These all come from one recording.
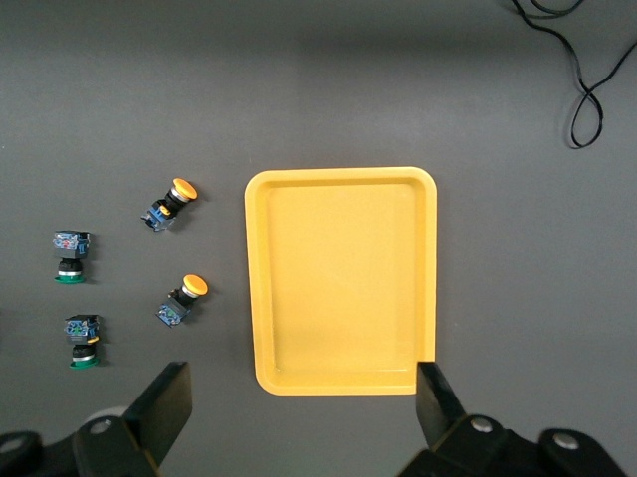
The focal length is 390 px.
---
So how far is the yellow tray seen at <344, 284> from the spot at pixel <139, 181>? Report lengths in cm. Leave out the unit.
34.0
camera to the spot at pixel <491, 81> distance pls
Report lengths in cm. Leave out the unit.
52.7
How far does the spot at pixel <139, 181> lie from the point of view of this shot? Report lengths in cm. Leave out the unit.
57.2
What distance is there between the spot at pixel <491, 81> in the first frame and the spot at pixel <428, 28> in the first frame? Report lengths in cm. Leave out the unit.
11.4
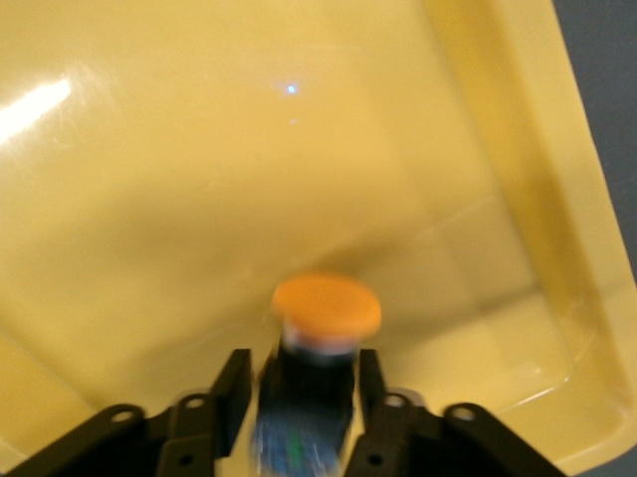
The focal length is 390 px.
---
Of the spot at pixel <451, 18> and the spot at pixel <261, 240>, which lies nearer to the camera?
spot at pixel <451, 18>
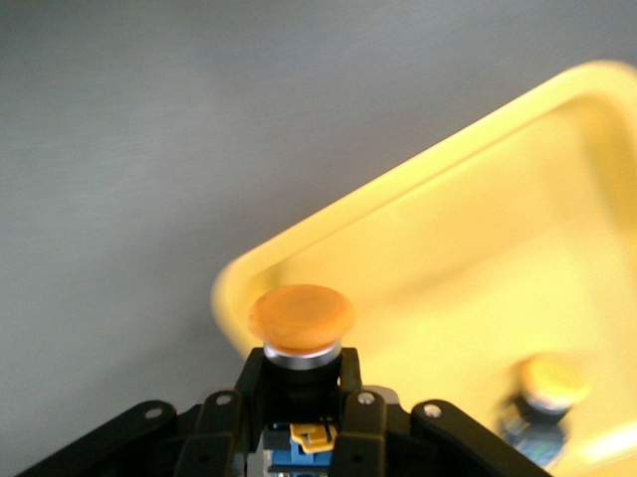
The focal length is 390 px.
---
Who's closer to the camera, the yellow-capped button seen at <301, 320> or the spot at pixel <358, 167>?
yellow-capped button seen at <301, 320>
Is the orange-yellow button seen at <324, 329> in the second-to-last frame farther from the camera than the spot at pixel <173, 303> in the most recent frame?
No
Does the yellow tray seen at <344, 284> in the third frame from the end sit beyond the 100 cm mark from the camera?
No
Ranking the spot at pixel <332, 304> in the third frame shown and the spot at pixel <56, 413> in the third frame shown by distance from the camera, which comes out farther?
spot at pixel <56, 413> in the third frame shown
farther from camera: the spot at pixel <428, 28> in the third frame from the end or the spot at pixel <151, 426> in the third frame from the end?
spot at pixel <428, 28> in the third frame from the end
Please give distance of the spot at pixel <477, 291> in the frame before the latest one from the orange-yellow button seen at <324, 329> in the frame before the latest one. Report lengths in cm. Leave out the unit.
8.3
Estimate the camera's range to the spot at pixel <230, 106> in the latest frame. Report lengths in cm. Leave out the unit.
22.4
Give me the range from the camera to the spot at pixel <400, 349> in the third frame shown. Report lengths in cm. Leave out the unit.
27.6
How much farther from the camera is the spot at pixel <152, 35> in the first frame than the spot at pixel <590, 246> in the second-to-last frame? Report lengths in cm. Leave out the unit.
39.8
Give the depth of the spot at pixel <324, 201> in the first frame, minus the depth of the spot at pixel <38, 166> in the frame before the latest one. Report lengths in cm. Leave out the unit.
41.8
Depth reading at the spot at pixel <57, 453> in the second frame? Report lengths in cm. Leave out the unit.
9.3
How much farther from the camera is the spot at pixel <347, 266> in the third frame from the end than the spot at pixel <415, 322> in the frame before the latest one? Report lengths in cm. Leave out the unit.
39.3
